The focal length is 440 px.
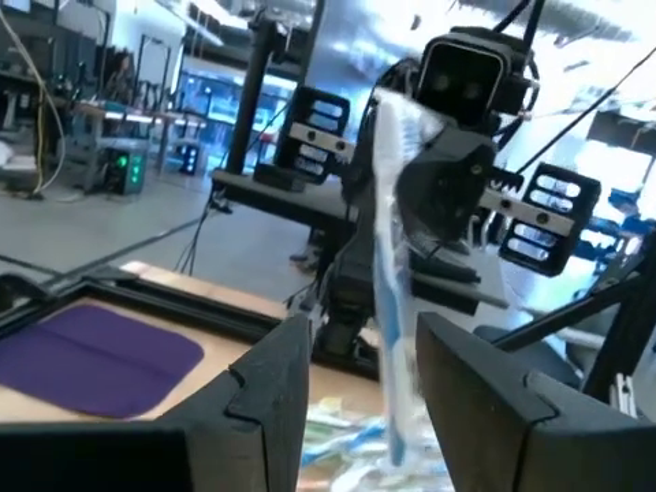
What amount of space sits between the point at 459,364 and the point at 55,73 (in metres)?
4.94

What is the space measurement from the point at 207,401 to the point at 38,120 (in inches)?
194.30

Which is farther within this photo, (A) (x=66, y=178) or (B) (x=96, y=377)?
(A) (x=66, y=178)

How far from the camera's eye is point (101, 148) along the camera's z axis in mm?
4443

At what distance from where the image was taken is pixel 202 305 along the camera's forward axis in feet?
2.15

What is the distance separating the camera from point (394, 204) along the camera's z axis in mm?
183

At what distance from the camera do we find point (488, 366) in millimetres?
76

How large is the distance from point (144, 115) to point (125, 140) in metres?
0.41

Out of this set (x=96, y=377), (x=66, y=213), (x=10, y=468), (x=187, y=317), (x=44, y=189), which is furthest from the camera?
(x=44, y=189)

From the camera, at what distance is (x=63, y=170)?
431.4 cm

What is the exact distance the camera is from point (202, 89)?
4827 mm

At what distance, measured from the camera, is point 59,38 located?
3936 millimetres

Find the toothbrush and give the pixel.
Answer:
(392, 315)

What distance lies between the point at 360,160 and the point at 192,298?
490 mm

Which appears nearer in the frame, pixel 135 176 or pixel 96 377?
pixel 96 377

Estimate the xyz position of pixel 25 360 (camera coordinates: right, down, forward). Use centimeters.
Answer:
(-31.3, 11.8, 44.6)

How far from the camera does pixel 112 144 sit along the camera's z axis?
4487mm

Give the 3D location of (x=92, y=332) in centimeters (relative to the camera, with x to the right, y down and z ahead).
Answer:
(-28.5, 10.5, 52.5)
